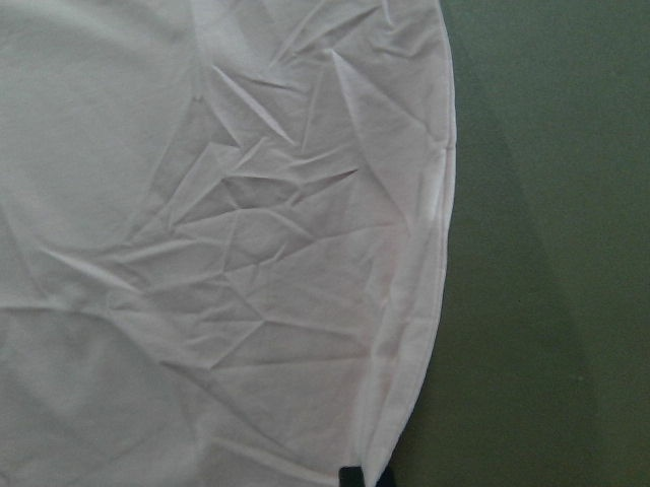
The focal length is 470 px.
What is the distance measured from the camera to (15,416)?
0.211 meters

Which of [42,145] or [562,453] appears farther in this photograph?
[42,145]

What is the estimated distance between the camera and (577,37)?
19.5 cm

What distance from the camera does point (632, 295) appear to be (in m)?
0.182

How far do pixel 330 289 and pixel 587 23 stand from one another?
0.154 meters

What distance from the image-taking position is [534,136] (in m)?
0.193

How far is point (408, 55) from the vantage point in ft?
0.670

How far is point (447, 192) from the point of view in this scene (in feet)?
0.641

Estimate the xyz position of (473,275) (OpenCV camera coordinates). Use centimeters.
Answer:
(6.0, 1.4, 19.1)

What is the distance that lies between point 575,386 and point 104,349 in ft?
0.646

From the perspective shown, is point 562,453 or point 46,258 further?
point 46,258

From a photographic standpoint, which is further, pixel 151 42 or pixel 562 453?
pixel 151 42

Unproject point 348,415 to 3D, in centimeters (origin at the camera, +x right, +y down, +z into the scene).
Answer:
(0.9, 7.1, 19.1)

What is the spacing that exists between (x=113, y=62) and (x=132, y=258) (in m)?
0.094

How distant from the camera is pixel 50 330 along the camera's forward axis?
0.699 feet

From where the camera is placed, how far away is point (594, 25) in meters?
0.195

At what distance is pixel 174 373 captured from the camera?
0.203m

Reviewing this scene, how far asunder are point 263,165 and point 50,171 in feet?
0.340

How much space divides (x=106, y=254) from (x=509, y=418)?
185 millimetres

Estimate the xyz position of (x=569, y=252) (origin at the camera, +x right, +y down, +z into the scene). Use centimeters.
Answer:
(9.7, 0.4, 18.7)

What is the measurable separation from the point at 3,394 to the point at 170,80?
0.162 m
